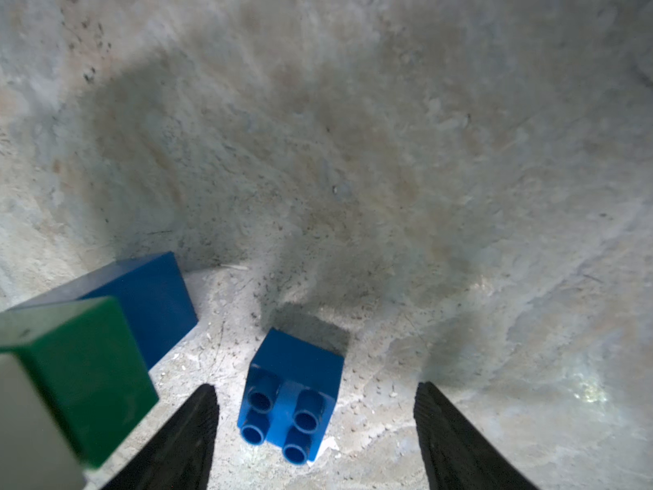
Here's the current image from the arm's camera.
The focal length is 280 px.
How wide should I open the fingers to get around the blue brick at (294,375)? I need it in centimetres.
3.1cm.

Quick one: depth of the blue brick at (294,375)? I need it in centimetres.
9.4cm.

